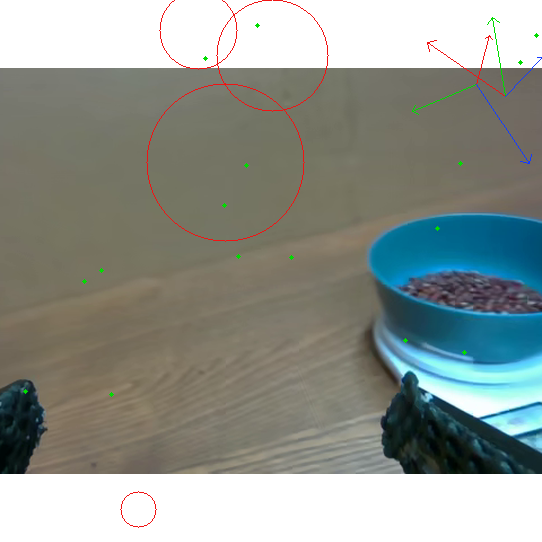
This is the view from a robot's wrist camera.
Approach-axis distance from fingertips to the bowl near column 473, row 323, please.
13.8cm

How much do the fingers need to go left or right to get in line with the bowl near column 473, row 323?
right 17.3cm

